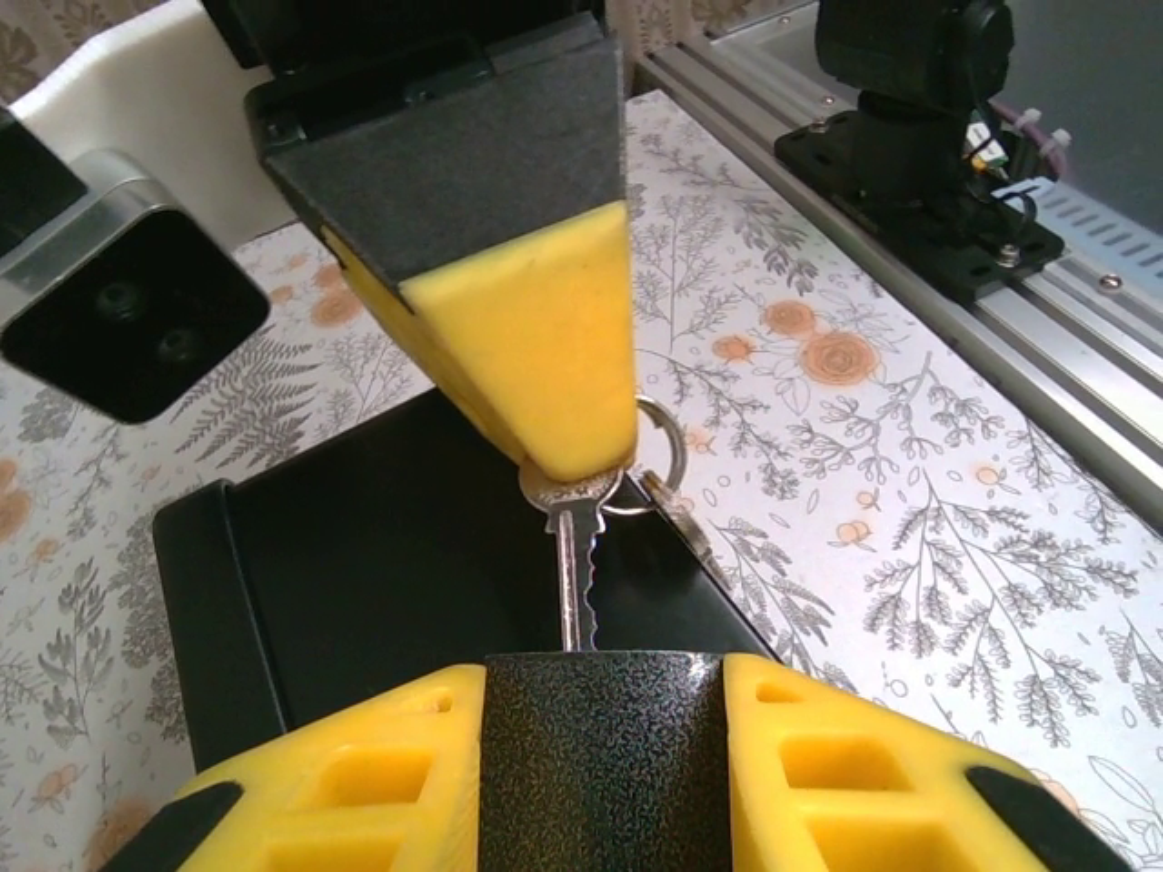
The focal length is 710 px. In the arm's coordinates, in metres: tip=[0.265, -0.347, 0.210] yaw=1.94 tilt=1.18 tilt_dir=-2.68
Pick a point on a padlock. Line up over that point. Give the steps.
Padlock: pixel (607, 772)
Spot straight below the gripper: (601, 696)
Gap right in the image ≈ 0.003 m
Gap up in the image ≈ -0.012 m
Image right, in the arm's axes = (cos(yaw), sin(yaw)) = (cos(1.94), sin(1.94)) = (-0.361, 0.933)
Image up, in the arm's axes = (-sin(yaw), cos(yaw)) = (-0.933, -0.361)
Move = gap right × image right + gap up × image up = 0.003 × (-0.361, 0.933) + (-0.012) × (-0.933, -0.361) = (0.010, 0.007) m
Target = tip + move = (0.265, -0.347) + (0.010, 0.007) = (0.275, -0.340) m
Length of the move = √(0.010² + 0.007²) = 0.012 m
Lined up to begin with (within 0.02 m)? 0.012 < 0.02, so yes
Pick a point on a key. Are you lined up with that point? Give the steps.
Key: pixel (571, 564)
Spot straight below the gripper: (601, 696)
Gap right in the image ≈ -0.004 m
Gap up in the image ≈ 0.019 m
Image right, in the arm's axes = (cos(yaw), sin(yaw)) = (cos(1.94), sin(1.94)) = (-0.361, 0.933)
Image up, in the arm's axes = (-sin(yaw), cos(yaw)) = (-0.933, -0.361)
Move = gap right × image right + gap up × image up = -0.004 × (-0.361, 0.933) + 0.019 × (-0.933, -0.361) = (-0.016, -0.011) m
Target = tip + move = (0.265, -0.347) + (-0.016, -0.011) = (0.249, -0.358) m
Length of the move = √((-0.016)² + (-0.011)²) = 0.019 m
Lined up (within 0.02 m)? 0.019 < 0.02, so yes
